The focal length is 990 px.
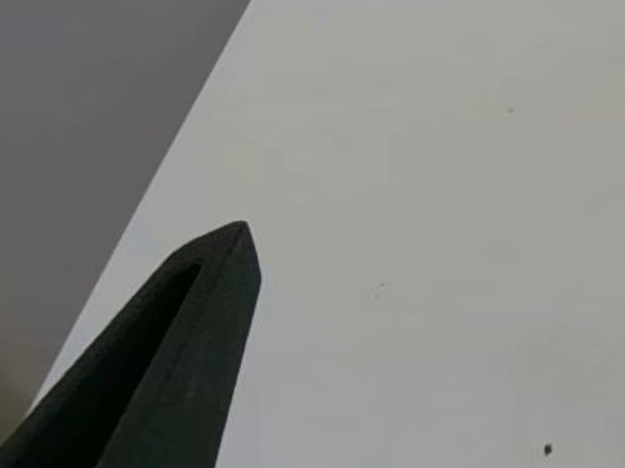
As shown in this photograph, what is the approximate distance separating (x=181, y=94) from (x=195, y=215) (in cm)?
33.5

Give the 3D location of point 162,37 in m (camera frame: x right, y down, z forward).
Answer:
(-0.107, -0.148, 0.814)

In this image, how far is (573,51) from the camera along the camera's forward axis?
1.845 ft

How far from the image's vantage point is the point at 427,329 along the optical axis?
419mm

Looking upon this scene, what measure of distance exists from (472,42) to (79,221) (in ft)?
1.573

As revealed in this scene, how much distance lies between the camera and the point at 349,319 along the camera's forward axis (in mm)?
437

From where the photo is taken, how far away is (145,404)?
3.78 inches

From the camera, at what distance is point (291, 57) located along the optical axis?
2.075 feet

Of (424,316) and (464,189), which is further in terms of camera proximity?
(464,189)

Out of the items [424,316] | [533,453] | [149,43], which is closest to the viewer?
[533,453]

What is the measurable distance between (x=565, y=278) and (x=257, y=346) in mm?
135

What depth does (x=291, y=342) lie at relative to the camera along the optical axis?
435mm

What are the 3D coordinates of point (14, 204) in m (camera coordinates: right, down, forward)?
(-0.249, -0.023, 0.962)

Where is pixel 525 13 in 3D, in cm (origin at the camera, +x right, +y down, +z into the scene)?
(13.1, -13.7, 60.7)

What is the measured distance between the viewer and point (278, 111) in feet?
1.924

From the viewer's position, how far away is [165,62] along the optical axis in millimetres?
828

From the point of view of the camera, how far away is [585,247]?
431 millimetres

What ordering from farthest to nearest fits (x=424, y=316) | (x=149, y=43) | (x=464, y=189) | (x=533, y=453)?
(x=149, y=43) > (x=464, y=189) > (x=424, y=316) > (x=533, y=453)

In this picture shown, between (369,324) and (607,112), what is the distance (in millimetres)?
182

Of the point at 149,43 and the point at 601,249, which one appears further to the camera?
the point at 149,43

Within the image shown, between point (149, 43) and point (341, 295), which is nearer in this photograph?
point (341, 295)

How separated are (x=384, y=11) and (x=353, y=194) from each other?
0.192 meters

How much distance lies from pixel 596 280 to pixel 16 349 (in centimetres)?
80.4
